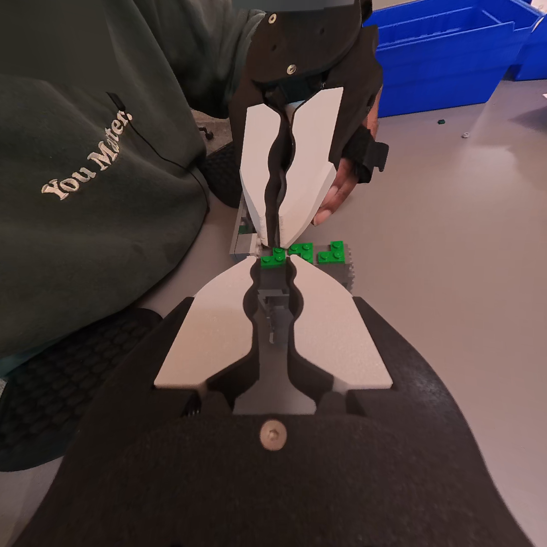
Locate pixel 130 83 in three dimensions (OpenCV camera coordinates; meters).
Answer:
(-0.161, -0.213, 0.257)

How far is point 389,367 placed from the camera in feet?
0.22

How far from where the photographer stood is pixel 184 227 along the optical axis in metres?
0.31

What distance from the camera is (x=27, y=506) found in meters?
0.20

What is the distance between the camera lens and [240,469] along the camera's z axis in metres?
0.04

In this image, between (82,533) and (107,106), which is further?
(107,106)

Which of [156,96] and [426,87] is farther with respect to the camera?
[426,87]

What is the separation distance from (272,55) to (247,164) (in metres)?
0.07

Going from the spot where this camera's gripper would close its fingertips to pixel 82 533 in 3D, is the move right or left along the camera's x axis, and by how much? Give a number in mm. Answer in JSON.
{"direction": "left", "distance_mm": 31}

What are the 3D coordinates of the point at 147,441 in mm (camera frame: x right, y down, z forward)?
(-27, 35, 49)

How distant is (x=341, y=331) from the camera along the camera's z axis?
0.08m

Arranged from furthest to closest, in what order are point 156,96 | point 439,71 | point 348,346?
point 439,71 → point 156,96 → point 348,346

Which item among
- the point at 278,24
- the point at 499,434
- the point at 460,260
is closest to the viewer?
the point at 278,24

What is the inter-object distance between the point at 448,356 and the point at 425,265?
98mm

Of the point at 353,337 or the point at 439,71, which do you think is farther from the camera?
the point at 439,71

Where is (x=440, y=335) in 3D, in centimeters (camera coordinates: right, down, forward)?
(15.5, 5.8, 21.3)

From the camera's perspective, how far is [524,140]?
1.074ft

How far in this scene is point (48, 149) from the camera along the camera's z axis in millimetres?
195

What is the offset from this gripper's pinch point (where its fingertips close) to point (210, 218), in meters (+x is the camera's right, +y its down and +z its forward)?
(-0.100, -0.078, 0.220)

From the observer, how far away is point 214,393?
0.198ft

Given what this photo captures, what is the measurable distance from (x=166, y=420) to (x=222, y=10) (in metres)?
0.44

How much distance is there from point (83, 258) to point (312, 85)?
243mm

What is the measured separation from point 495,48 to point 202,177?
1.510ft

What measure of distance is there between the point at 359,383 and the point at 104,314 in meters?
0.28

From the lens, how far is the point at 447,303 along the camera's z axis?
0.23 metres

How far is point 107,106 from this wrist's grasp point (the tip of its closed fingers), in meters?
0.25

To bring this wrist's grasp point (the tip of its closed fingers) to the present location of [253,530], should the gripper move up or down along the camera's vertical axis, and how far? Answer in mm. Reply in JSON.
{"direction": "down", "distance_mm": 51}
